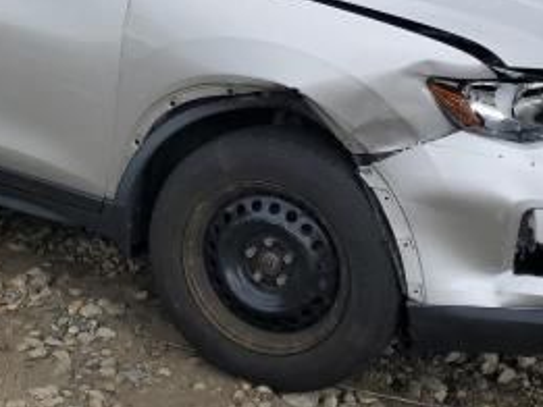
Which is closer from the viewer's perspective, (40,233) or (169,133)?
(169,133)

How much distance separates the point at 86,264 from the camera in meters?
3.98

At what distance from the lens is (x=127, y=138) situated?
3197 millimetres

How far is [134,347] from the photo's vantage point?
11.3 feet

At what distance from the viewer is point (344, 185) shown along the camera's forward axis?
2928 millimetres

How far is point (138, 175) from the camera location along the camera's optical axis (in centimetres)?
319

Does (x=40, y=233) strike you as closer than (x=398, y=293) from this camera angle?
No

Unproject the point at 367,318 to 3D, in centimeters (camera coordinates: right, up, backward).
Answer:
(25, -30, -299)

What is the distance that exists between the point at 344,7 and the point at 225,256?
31.2 inches

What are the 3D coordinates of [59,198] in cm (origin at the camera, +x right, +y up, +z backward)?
(-67, 1, -338)

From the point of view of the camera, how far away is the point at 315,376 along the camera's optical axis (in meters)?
3.13

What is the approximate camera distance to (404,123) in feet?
9.30

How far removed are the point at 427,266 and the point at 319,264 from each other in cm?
30

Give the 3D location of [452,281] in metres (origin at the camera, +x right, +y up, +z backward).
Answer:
(0.46, -0.20, -2.90)

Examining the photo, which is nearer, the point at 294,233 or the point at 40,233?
the point at 294,233

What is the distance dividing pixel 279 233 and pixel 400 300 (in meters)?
0.37

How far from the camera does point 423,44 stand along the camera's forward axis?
285 centimetres

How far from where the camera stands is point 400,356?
357cm

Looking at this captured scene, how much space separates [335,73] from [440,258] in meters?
0.55

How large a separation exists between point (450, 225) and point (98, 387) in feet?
3.75

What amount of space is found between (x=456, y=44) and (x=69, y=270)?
174cm
